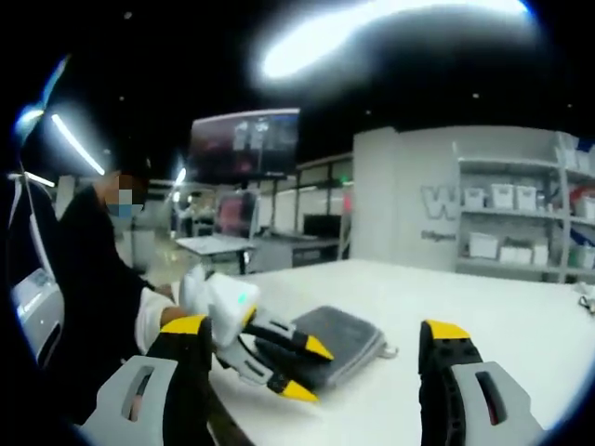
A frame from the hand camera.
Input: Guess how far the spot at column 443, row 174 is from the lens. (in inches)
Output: about 88.8 in
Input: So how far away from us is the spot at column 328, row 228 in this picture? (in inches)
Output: about 134.1 in
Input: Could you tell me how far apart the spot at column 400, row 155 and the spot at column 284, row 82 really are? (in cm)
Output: about 202.6 cm
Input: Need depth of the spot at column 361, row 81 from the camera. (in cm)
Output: about 184.4 cm
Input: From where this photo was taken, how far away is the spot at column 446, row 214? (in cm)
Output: about 225.3 cm
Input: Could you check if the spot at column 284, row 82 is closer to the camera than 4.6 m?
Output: yes
